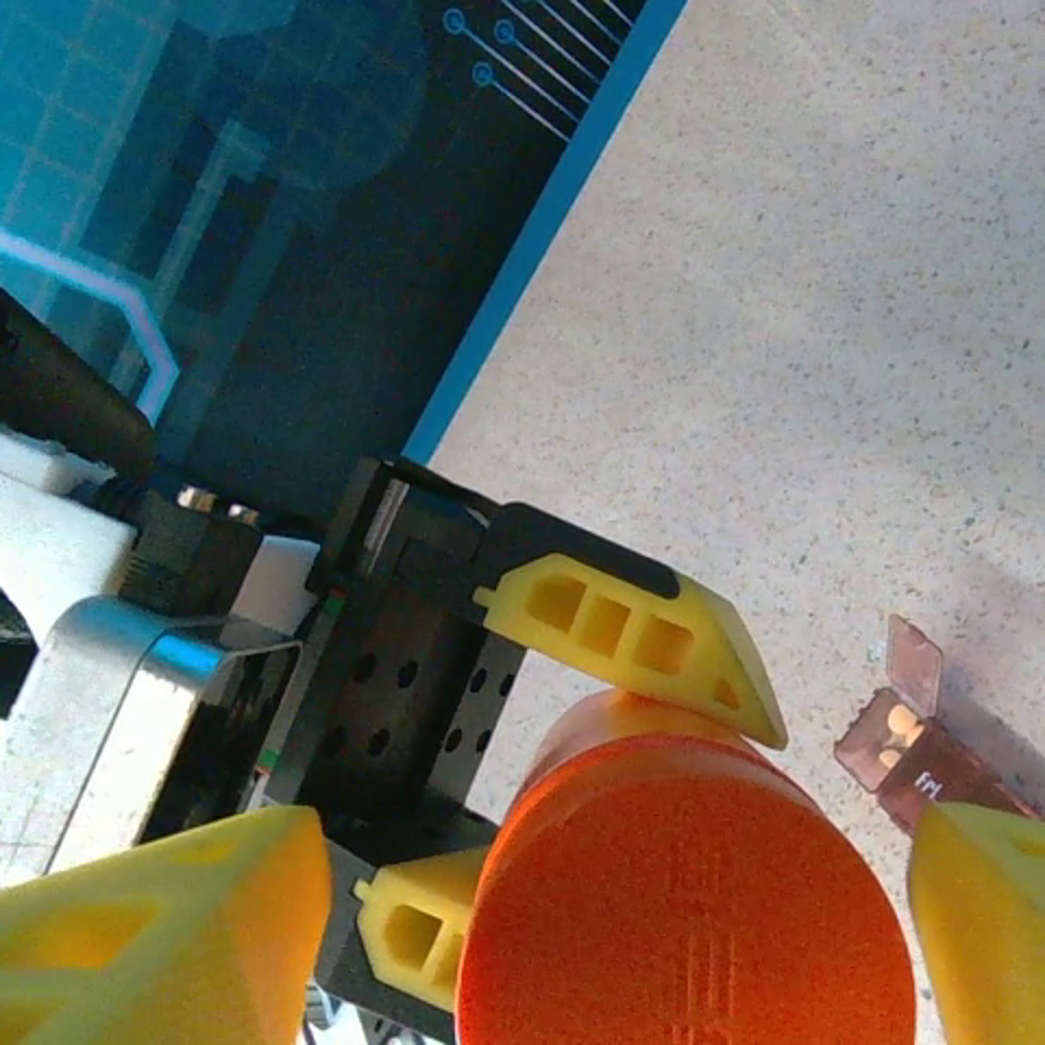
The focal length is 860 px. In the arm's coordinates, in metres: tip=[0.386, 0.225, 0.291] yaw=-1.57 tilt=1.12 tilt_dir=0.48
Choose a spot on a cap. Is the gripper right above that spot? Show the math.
Cap: at (689, 915)
Spot straight below the gripper: (616, 847)
Offset right in the picture: about 0.005 m
Offset up in the picture: about -0.007 m
Picture right, in the arm's axes = (cos(yaw), sin(yaw)) = (cos(-1.57), sin(-1.57)) = (0.001, -1.000)
Picture up, in the arm's axes = (-sin(yaw), cos(yaw)) = (1.000, 0.001)
Move = offset right * picture right + offset up * picture up = 0.005 * (0.001, -1.000) + (-0.007) * (1.000, 0.001) = (-0.007, -0.005) m
Goal = tip + move = (0.386, 0.225) + (-0.007, -0.005) = (0.379, 0.220) m
Distance to move = sqrt((-0.007)^2 + (-0.005)^2) = 0.009 m
Lined up (within 0.02 m)? 0.009 < 0.02, so yes
